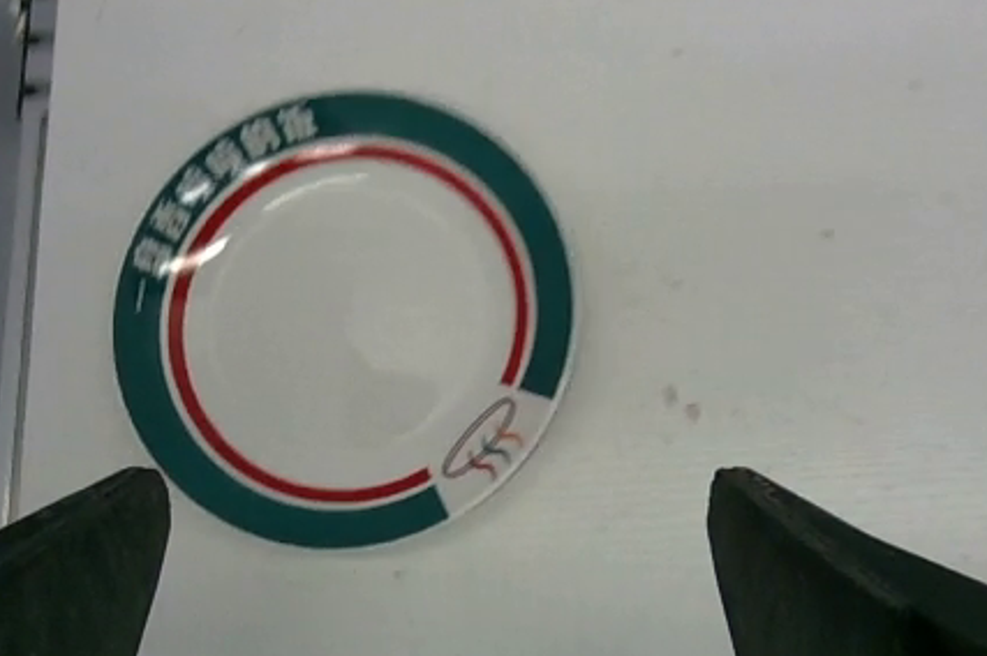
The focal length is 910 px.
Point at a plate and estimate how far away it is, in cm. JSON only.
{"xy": [343, 294], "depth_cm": 39.8}
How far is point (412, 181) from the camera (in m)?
0.396
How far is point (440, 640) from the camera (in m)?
0.376
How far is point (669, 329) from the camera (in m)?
0.389
